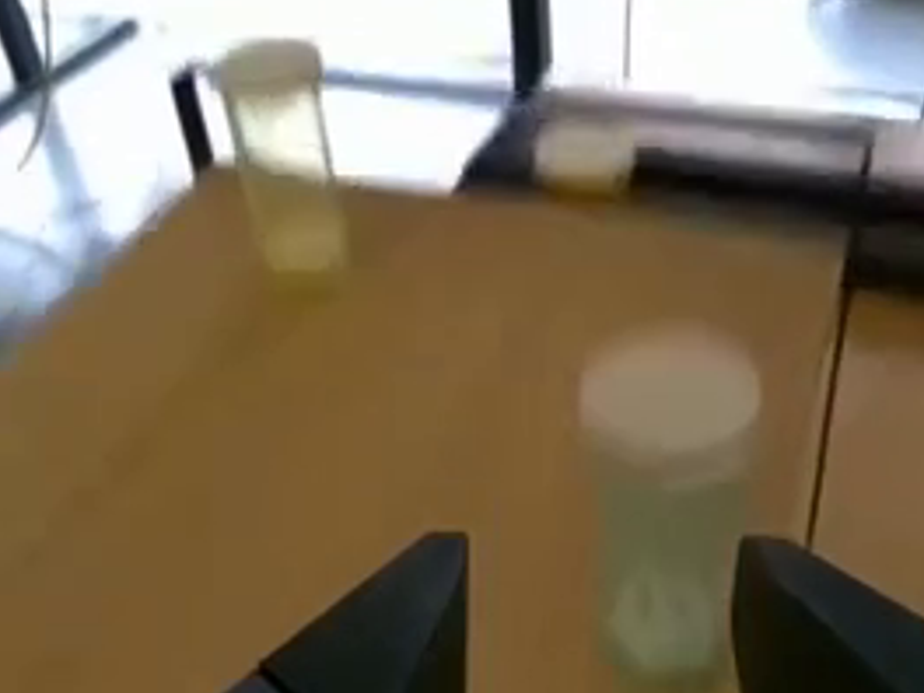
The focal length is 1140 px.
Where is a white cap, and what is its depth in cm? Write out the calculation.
Pixel: (670, 383)
Endpoints: (579, 399), (757, 399)
Size in pixels = 757 - 579 = 178 px
Physical size ≈ 2.7 cm
Distance = focal length × physical size / size in pixels = 1140 × 2.7 / 178 = 17.3 cm
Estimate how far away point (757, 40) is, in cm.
258.1
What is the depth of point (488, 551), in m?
0.228
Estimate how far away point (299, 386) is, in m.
0.270
